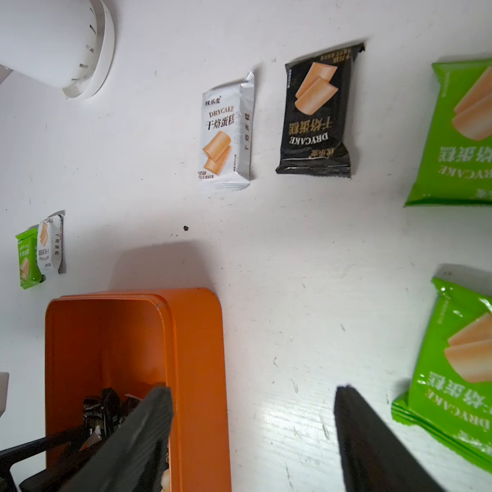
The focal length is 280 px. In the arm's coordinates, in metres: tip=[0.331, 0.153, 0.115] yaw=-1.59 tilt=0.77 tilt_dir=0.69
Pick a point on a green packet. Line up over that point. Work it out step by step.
Green packet: pixel (482, 375)
Spot straight below the gripper: (335, 338)
Error right in the picture ≈ 0.074 m
Error up in the picture ≈ -0.005 m
Picture right, in the arm's axes = (cos(yaw), sin(yaw)) = (cos(-1.59), sin(-1.59)) = (-0.019, -1.000)
Picture up, in the arm's axes = (-sin(yaw), cos(yaw)) = (1.000, -0.019)
Move = error right × picture right + error up × picture up = 0.074 × (-0.019, -1.000) + (-0.005) × (1.000, -0.019) = (-0.006, -0.074) m
New position = tip + move = (0.331, 0.153) + (-0.006, -0.074) = (0.325, 0.079) m
Distance to move = √((-0.006)² + (-0.074)²) = 0.074 m
Lined up to begin with (within 0.02 m)? 0.074 ≥ 0.02, so no
